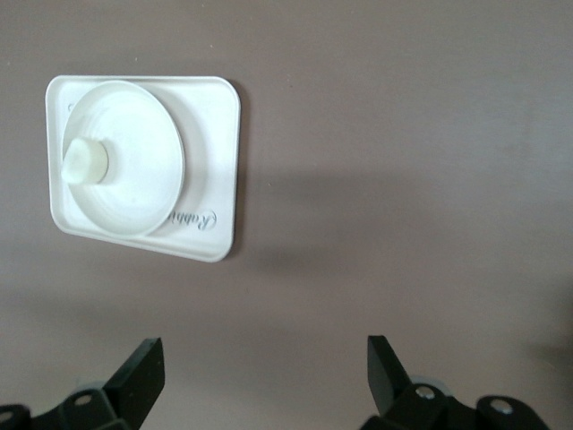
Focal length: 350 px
<question>how far is it the point at [312, 149] to the point at [412, 137]
A. 22.0 centimeters
B. 10.3 centimeters</question>
<answer>B. 10.3 centimeters</answer>
<question>How far does the camera sit from the point at [211, 70]?
A. 40.3 centimeters
B. 20.4 centimeters
C. 79.9 centimeters
D. 158.2 centimeters</question>
<answer>A. 40.3 centimeters</answer>
<question>what is distance of the point at [35, 213] to the camera
A. 265.5 centimeters
B. 156.1 centimeters
C. 91.7 centimeters
D. 53.9 centimeters</question>
<answer>D. 53.9 centimeters</answer>
<question>How far is the point at [211, 70] away from the point at [237, 70]?
A. 3.4 centimeters
B. 2.3 centimeters
C. 4.9 centimeters</question>
<answer>A. 3.4 centimeters</answer>
